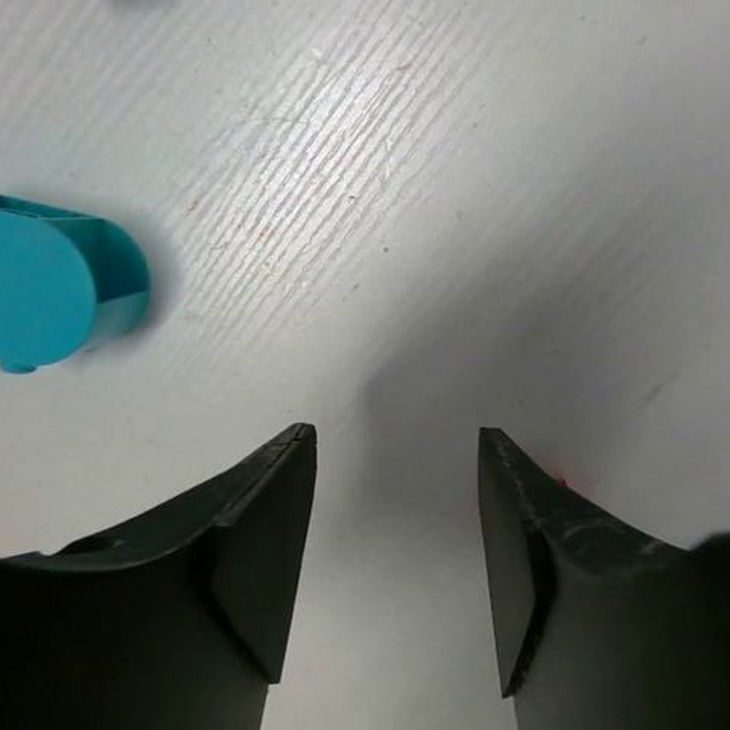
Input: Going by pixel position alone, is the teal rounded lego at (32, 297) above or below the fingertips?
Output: above
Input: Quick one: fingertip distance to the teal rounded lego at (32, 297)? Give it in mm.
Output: 99 millimetres
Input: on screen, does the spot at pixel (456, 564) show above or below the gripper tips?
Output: below
